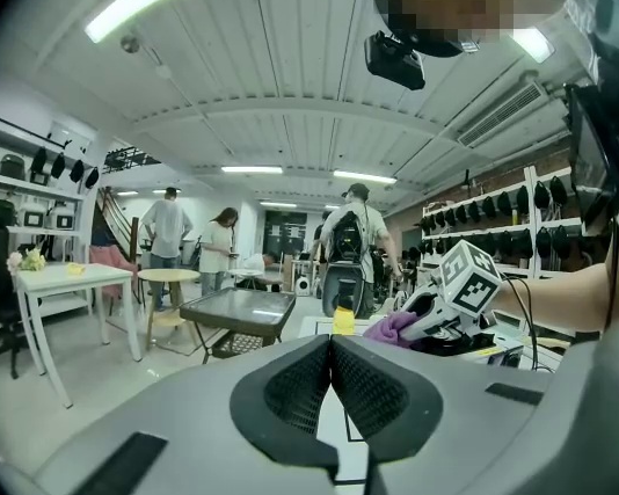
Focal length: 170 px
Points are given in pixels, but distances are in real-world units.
The point at (268, 329) and the point at (457, 175): distance?
roughly 4.02 m
The point at (303, 254) and the point at (449, 291): distance?
roughly 4.44 m
The point at (238, 248) and the point at (183, 307): distance?
roughly 4.46 m
Find the depth of the point at (380, 201).
roughly 5.12 m
Does the point at (303, 254) lie farther from the camera than the point at (183, 307)?
yep
How far does the camera sit from the point at (238, 248)?
roughly 5.13 m
Of the point at (268, 329) and the point at (449, 291), which has the smaller depth?
the point at (449, 291)
Find the depth of the point at (457, 175).
roughly 2.62 m
